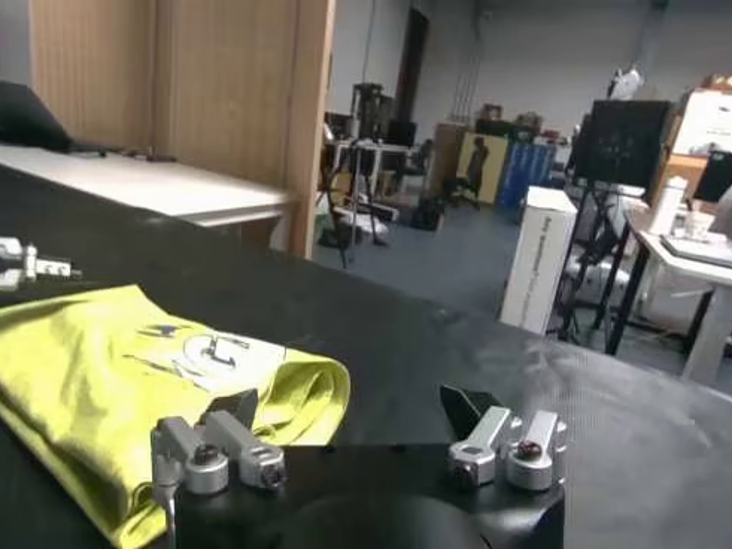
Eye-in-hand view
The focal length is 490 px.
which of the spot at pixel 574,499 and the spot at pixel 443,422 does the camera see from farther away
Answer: spot at pixel 443,422
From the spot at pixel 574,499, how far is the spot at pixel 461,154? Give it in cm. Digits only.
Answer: 637.1
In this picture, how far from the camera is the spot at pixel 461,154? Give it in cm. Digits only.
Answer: 640.2
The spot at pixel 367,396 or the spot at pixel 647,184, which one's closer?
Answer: spot at pixel 367,396
